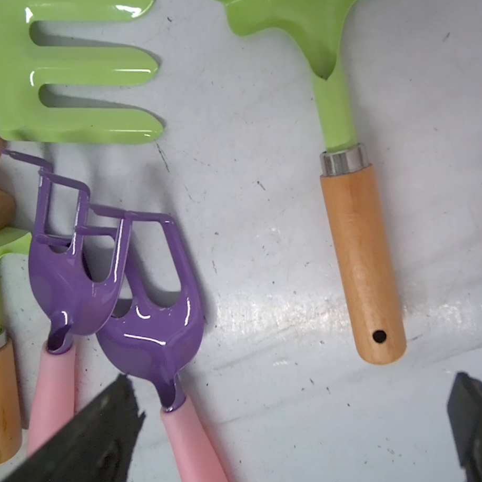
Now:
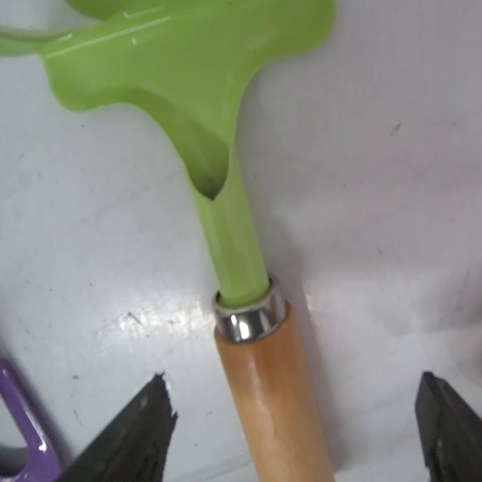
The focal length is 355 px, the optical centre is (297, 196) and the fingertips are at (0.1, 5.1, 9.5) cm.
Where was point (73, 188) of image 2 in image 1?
[232, 91]
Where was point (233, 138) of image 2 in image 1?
[339, 44]
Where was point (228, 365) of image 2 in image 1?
[327, 195]
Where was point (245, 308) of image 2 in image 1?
[342, 151]
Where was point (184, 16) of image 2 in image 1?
out of view
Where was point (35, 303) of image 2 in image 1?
[197, 175]
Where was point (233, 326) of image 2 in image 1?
[333, 165]
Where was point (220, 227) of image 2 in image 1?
[329, 98]
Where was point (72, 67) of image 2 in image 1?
[243, 9]
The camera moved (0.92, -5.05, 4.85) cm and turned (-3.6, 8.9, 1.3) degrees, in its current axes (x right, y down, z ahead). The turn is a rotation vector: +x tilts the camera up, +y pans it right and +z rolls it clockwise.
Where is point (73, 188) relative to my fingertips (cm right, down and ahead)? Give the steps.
Same point in image 1: (232, 91)
Lens distortion: small, but non-square pixels can throw off triangulation
Depth ≈ 10.0 cm
Right of the camera = (x - centre x) * depth / focal length = (73 - 297) * 10.0 / 355 = -6.3 cm
Down from the camera = (y - centre y) * depth / focal length = (188 - 196) * 10.0 / 355 = -0.2 cm
From the fingertips = (right, down, depth) - fingertips = (-6.3, -0.2, 10.0) - (0.1, 5.1, 9.5) = (-6.4, -5.3, 0.5) cm
If I closed now, would that point be between the fingertips? no
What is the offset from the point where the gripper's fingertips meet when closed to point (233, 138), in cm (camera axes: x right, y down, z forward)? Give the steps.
Same point in image 1: (339, 44)
Lens distortion: small, but non-square pixels can throw off triangulation
Depth ≈ 8.7 cm
Right of the camera = (x - centre x) * depth / focal length = (233 - 297) * 8.7 / 355 = -1.6 cm
Down from the camera = (y - centre y) * depth / focal length = (138 - 196) * 8.7 / 355 = -1.4 cm
From the fingertips = (right, down, depth) - fingertips = (-1.6, -1.4, 8.7) - (0.1, 5.1, 9.5) = (-1.7, -6.5, -0.8) cm
If I closed now, would that point be between the fingertips? no
